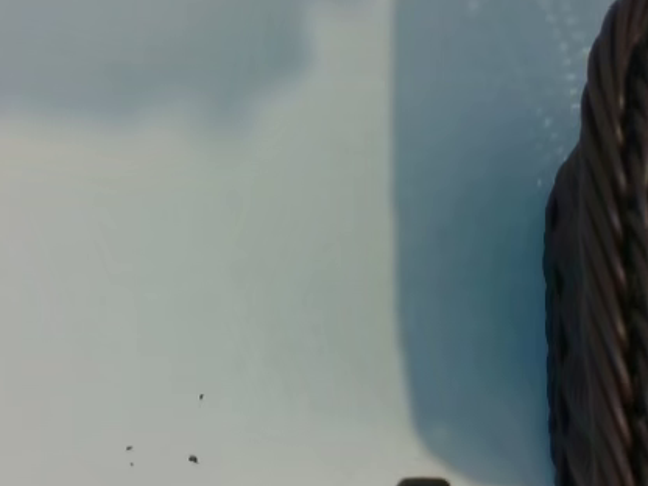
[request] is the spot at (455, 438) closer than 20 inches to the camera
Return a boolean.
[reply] true
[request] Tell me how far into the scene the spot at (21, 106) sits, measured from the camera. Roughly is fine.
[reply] roughly 25 centimetres
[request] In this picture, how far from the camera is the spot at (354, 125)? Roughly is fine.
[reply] roughly 27 centimetres
